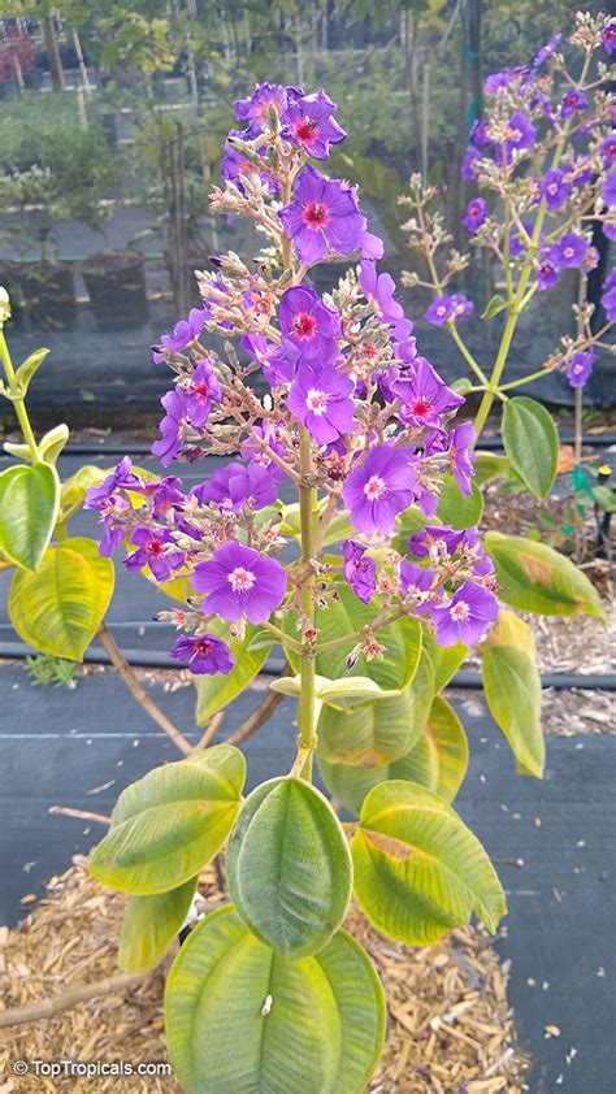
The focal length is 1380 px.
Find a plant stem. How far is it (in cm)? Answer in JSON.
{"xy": [307, 598], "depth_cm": 74.8}
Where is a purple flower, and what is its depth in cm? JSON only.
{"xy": [322, 217], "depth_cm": 64.7}
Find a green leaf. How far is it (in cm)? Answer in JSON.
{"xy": [290, 867], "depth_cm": 71.4}
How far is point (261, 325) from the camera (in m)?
0.685
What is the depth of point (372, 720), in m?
0.890
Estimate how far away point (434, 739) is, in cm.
100.1
